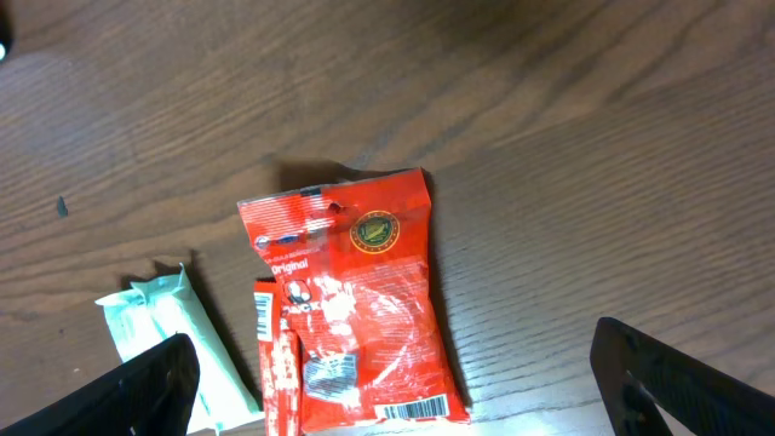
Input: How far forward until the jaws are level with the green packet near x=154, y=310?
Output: 5.8 in
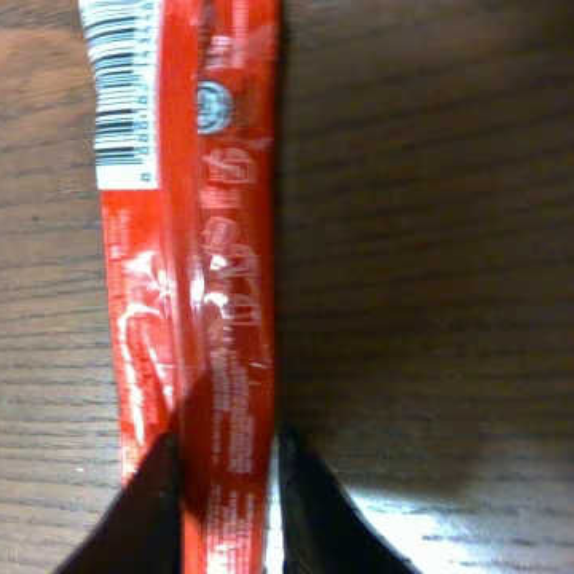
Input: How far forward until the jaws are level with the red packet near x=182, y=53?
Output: 0.7 in
